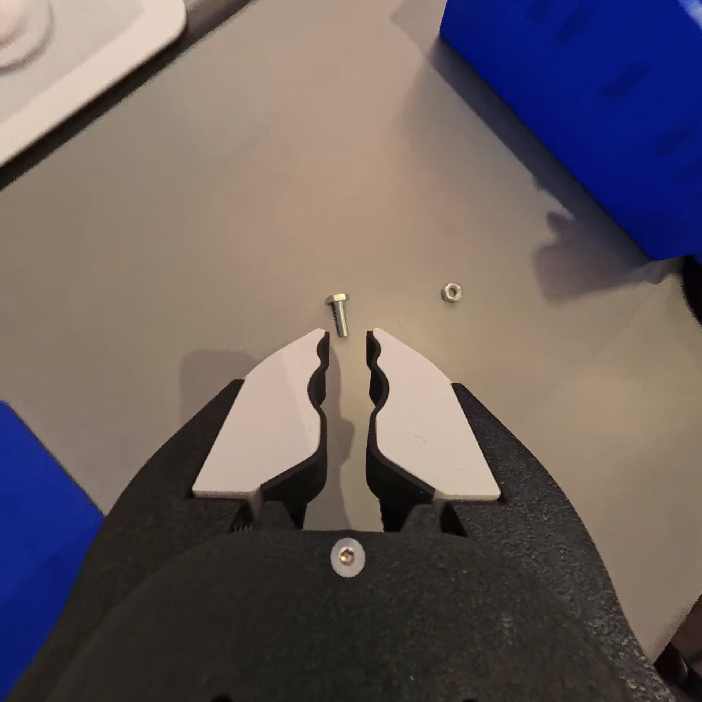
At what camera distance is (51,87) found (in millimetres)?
201

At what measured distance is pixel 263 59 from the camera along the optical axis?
224 mm

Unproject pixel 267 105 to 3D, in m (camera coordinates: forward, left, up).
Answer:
(0.222, 0.063, 0.185)

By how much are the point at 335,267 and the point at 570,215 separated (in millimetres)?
204

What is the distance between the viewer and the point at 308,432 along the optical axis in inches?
3.02

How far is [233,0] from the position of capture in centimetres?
22.4

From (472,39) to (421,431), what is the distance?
1.013 ft

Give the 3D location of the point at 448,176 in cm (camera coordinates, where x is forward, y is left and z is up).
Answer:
(23.6, -7.8, 13.9)

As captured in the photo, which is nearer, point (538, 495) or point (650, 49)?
point (538, 495)

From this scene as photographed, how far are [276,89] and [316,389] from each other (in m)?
0.25

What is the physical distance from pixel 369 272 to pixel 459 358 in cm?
9.5

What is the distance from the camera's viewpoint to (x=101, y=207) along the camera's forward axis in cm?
20.4

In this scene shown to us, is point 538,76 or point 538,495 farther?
point 538,76

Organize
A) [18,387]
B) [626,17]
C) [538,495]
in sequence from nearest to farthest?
[538,495] < [626,17] < [18,387]

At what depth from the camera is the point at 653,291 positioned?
251 mm

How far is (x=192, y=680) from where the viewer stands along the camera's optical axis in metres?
0.04

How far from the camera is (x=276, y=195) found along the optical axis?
21.9 centimetres
